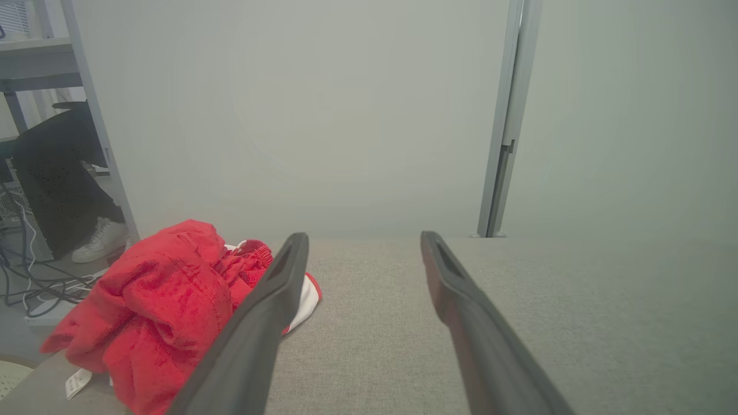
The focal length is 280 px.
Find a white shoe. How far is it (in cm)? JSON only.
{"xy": [108, 237], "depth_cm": 124.3}
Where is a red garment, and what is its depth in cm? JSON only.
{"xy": [139, 332], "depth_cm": 21.3}
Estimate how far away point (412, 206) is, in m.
0.768
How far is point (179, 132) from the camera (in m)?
0.676
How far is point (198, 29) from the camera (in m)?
0.596
